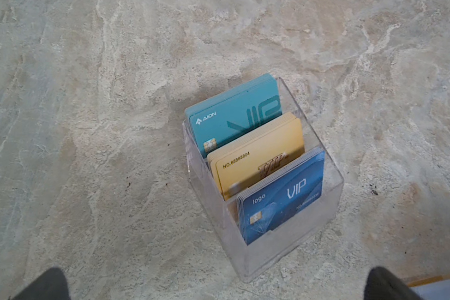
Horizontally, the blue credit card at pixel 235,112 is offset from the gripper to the right.
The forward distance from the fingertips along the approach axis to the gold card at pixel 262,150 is fifteen centimetres.
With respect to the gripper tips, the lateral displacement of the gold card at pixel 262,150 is four centimetres to the right.
